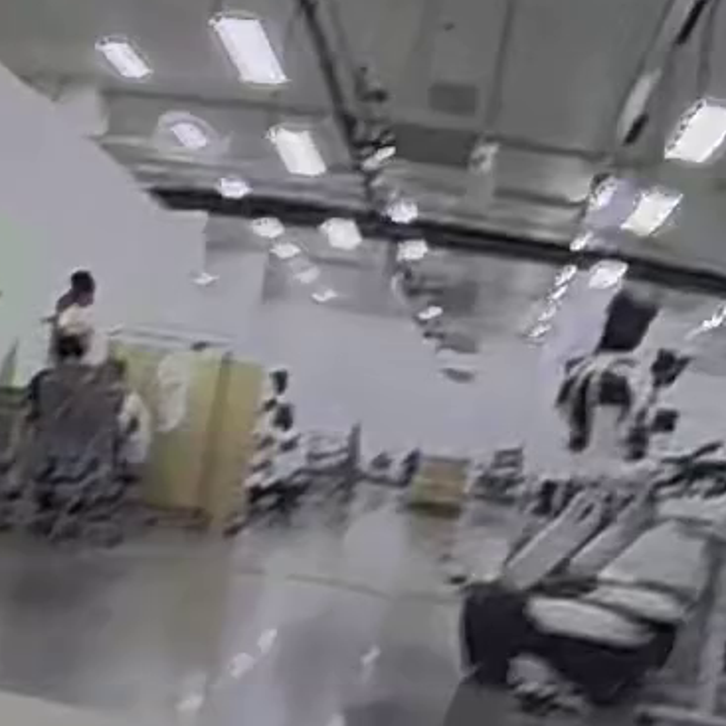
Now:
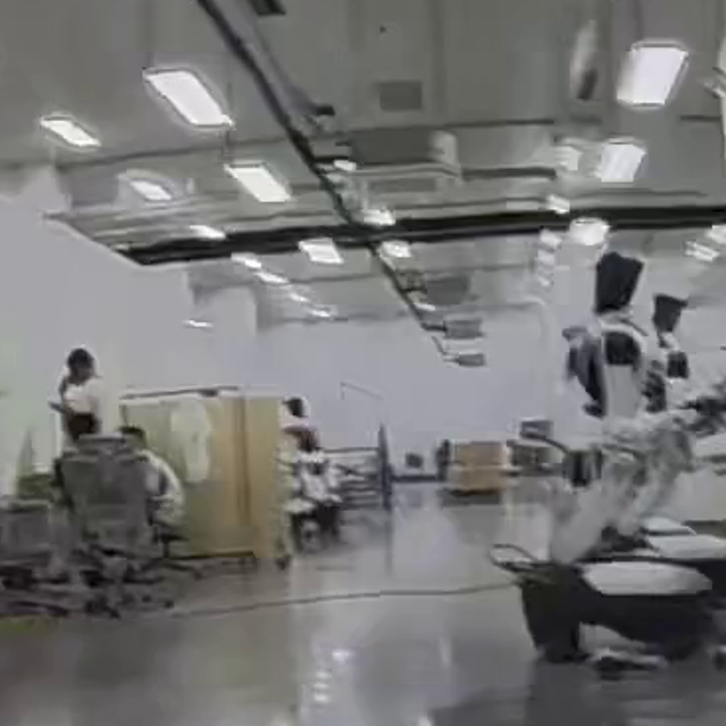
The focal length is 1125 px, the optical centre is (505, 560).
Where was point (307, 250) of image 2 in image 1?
[328, 229]
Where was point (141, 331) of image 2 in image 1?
[147, 270]
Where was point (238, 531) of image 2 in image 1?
[196, 489]
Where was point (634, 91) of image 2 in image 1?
[680, 146]
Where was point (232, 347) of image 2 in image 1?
[232, 307]
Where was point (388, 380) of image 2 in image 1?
[376, 376]
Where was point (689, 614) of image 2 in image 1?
[623, 666]
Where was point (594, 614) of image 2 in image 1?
[529, 646]
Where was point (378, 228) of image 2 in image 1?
[401, 224]
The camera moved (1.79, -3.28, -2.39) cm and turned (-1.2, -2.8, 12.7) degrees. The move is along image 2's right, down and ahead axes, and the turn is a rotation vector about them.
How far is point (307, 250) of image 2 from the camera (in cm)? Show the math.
Match in image 1: (328, 229)
Lens distortion: too large to triangulate
Depth ≈ 829.2 cm
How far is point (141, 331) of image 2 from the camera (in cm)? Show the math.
Match in image 1: (147, 270)
Lens distortion: too large to triangulate
Depth ≈ 821.5 cm
